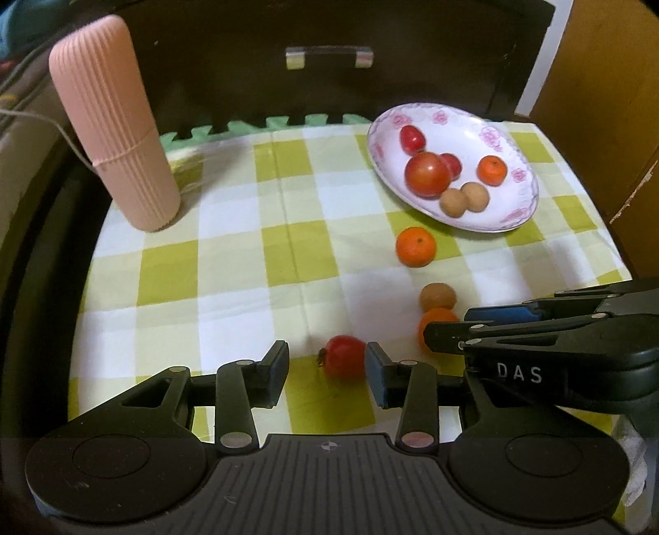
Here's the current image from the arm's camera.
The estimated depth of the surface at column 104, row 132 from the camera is 14.8 centimetres.
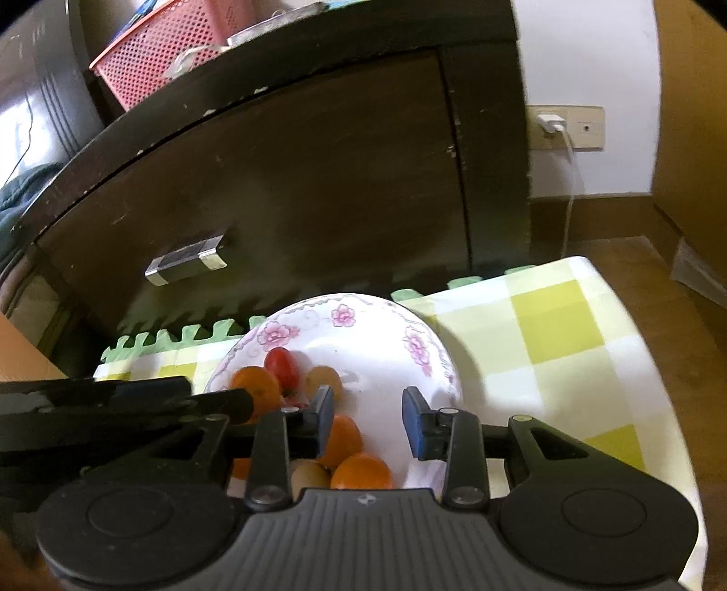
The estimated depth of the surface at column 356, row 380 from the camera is 23.1 centimetres.
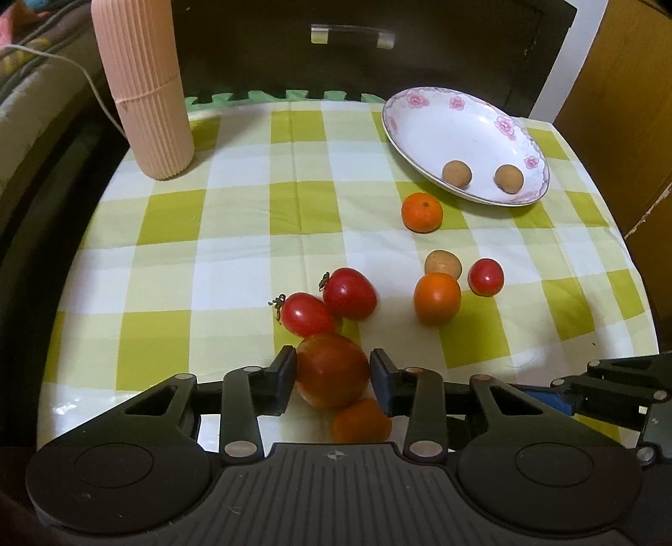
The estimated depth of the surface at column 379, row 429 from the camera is 15.4 centimetres.
